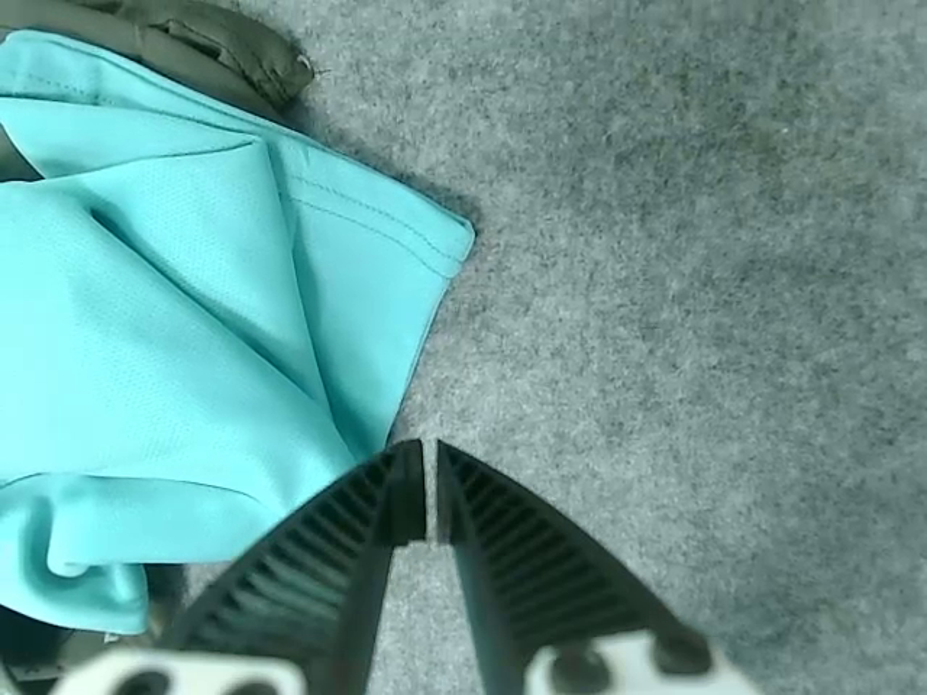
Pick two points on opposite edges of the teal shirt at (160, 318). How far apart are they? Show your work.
Real size ≈ 13.8 cm
Edges: (33, 615), (249, 114)
Size in the image = √((249 - 33)² + (615 - 114)²) = 546 px
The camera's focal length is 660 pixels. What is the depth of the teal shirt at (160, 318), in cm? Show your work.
Depth = focal length × real size / size in the image = 660 × 13.8 / 546 = 16.7 cm
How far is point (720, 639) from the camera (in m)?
0.203
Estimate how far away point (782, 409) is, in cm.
18.4
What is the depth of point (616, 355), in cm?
18.6
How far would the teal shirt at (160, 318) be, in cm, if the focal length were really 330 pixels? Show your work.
Depth = focal length × real size / size in the image = 330 × 13.8 / 546 = 8.3 cm
